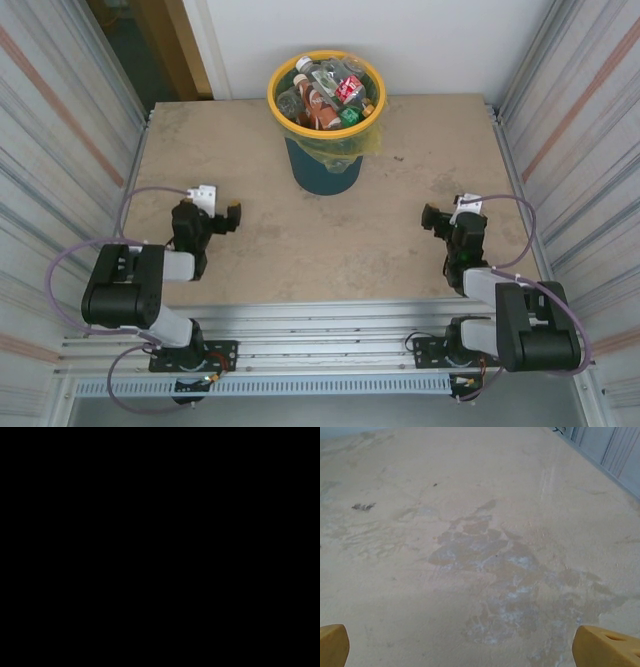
Operator: how far to the patchy lighter stain at column 506, row 584 from the fingertips
(Unit: centimetres) Answer in JSON.
Robot: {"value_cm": 11.4}
